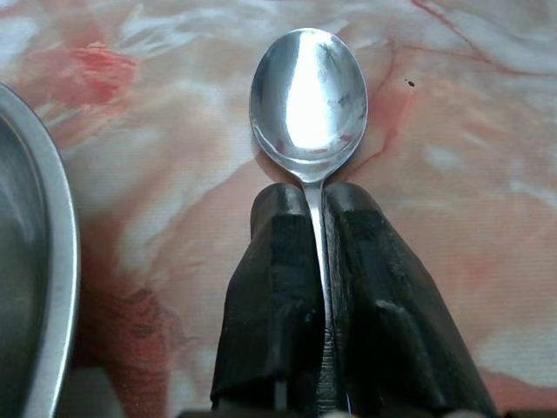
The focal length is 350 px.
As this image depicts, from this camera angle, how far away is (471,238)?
105 mm

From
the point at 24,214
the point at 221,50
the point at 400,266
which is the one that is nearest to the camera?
the point at 400,266

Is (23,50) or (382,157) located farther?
(23,50)

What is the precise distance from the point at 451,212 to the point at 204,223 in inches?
3.06

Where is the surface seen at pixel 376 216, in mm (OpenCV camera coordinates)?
(24, 4, 86)

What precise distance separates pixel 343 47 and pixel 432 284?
0.316 feet

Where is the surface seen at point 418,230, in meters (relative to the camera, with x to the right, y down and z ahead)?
(0.043, 0.009, 0.106)

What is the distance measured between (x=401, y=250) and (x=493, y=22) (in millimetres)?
169

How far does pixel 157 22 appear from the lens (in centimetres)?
18.0

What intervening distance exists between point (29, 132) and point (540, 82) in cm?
19.0

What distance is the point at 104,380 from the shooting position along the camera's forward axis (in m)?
0.084

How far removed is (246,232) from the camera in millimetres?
106

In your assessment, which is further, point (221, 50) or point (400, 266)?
point (221, 50)

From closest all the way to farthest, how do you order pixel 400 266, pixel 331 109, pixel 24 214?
pixel 400 266
pixel 24 214
pixel 331 109

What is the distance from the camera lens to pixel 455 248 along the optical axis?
103 millimetres

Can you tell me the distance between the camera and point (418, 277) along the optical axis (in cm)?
6.6

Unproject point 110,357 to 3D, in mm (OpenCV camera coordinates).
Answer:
(-42, 39, 87)

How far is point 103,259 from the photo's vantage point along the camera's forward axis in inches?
4.03

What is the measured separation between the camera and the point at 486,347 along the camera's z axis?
8.6 centimetres

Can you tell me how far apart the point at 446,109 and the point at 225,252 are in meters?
0.104

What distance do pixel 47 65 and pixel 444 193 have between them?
0.583ft

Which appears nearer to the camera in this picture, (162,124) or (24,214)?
(24,214)

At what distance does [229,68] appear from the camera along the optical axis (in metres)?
0.155
